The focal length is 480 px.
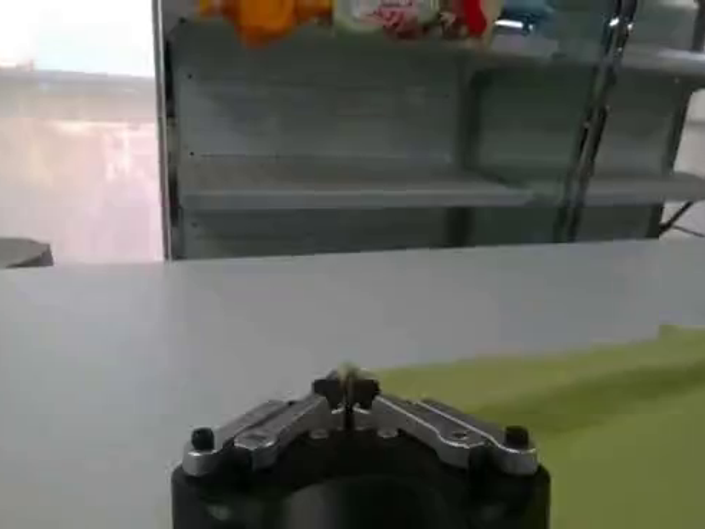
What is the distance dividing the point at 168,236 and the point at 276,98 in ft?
1.962

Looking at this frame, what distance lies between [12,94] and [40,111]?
8.0cm

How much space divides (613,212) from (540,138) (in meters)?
0.459

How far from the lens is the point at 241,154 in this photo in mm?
1314

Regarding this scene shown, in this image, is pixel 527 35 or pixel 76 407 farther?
pixel 527 35

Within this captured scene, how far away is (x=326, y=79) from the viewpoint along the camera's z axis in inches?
52.18

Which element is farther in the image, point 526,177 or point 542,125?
point 542,125

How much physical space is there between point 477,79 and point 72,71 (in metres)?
1.175

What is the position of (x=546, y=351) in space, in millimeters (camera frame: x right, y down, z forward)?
(142, 64, 360)

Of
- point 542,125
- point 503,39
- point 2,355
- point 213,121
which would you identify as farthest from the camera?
point 542,125

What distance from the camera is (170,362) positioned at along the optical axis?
296 mm

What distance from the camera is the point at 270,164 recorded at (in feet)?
4.155

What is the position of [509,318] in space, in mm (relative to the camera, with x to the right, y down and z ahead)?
(132, 46, 412)

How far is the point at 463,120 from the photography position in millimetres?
1528

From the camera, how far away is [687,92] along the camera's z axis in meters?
1.864

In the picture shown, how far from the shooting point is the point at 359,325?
1.212ft

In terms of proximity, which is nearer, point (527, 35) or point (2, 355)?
point (2, 355)

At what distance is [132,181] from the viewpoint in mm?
1403

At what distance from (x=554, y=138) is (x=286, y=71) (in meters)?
0.936

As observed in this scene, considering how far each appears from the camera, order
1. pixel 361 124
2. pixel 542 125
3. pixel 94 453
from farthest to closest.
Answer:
pixel 542 125 → pixel 361 124 → pixel 94 453

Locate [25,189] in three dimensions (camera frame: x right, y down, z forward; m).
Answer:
(-0.968, -0.223, 1.324)

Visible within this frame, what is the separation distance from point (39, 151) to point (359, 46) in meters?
0.964

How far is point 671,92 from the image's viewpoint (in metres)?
1.834
